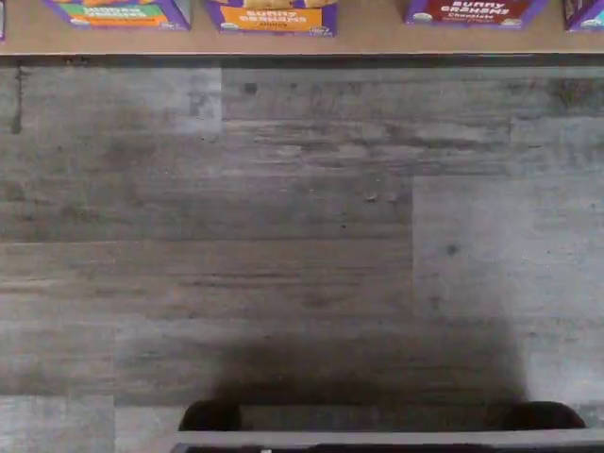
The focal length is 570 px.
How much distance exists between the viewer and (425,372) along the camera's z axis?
73.4 cm

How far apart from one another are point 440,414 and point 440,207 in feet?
0.874

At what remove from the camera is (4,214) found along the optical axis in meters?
0.746

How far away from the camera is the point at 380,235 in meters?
0.736

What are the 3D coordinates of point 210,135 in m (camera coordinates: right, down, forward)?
(-0.129, -0.132, 0.741)

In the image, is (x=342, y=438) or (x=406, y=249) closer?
(x=342, y=438)

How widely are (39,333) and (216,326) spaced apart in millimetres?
230

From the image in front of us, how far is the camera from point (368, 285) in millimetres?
736

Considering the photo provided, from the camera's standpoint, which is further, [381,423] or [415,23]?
[381,423]

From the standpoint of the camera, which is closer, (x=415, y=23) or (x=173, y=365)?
(x=415, y=23)

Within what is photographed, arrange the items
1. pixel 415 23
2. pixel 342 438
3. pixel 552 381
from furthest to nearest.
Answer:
pixel 552 381, pixel 415 23, pixel 342 438

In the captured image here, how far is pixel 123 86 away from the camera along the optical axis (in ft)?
2.442

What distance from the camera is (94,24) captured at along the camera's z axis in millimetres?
649

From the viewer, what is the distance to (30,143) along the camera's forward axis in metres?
0.746

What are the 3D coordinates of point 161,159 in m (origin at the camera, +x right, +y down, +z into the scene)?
(-0.193, -0.101, 0.742)

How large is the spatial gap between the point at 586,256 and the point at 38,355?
2.351 ft

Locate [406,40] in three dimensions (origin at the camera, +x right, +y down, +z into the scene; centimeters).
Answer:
(11.3, -23.0, 67.0)

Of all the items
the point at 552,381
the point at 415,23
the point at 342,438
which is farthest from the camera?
the point at 552,381

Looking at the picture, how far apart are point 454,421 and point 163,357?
383mm

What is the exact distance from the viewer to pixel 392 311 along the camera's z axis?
735 mm

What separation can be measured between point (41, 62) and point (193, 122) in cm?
21.3

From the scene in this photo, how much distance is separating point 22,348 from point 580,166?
29.78 inches

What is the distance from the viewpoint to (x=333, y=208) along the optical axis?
2.419 feet
